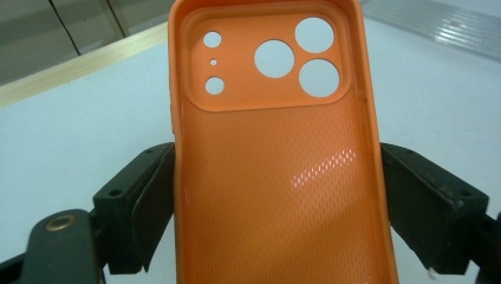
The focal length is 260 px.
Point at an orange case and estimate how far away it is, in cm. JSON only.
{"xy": [280, 214], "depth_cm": 8.4}
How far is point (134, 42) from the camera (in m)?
0.38
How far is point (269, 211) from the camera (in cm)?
8.4
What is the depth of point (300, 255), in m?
0.08
